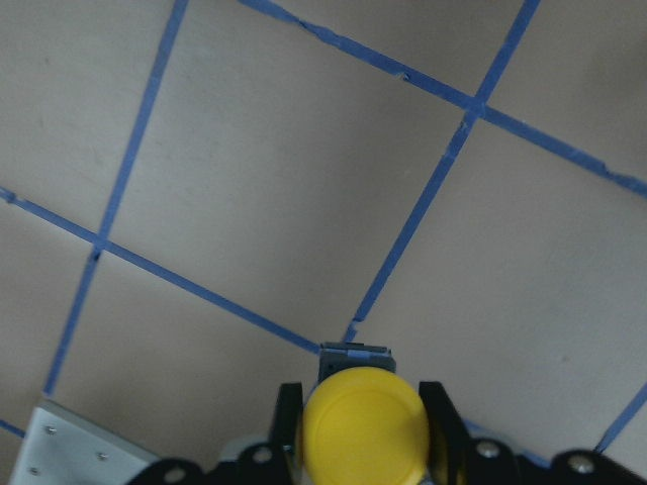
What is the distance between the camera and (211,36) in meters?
0.368

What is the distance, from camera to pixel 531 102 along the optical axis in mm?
347

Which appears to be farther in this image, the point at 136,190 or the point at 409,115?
the point at 136,190

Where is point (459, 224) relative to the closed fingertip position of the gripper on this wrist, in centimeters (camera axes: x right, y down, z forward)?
(9.6, -7.2, 21.9)

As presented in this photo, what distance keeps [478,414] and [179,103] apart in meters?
0.374

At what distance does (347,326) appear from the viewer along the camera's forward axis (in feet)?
1.373

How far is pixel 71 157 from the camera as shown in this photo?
1.356 ft

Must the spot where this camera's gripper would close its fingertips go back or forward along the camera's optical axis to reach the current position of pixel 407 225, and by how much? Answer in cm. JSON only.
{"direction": "forward", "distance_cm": 22.6}

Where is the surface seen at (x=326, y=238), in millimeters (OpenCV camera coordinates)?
(0, -3, 399)

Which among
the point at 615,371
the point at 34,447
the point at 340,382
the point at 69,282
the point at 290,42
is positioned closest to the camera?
the point at 340,382

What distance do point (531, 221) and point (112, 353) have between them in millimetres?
404

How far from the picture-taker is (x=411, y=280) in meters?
0.398

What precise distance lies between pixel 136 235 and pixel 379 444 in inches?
13.56

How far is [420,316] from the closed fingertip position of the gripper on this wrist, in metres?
0.255

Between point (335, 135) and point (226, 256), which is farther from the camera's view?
point (226, 256)

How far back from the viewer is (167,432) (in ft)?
1.577

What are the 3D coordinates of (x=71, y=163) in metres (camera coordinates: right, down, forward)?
(-0.225, -0.070, 0.415)

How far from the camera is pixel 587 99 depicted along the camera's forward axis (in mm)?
341

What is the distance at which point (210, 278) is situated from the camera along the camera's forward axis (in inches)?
16.75

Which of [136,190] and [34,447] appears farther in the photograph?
[34,447]

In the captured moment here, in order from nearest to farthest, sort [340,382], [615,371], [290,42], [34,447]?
1. [340,382]
2. [290,42]
3. [615,371]
4. [34,447]

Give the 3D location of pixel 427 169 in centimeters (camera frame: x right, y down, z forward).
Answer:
(8.0, -5.8, 37.1)

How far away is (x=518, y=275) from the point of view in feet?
1.258

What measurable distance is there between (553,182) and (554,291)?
9.0cm

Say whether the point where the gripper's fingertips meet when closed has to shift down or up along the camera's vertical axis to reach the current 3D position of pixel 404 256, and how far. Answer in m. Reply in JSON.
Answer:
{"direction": "up", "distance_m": 0.046}

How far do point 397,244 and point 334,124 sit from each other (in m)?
0.110

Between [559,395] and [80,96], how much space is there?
484 millimetres
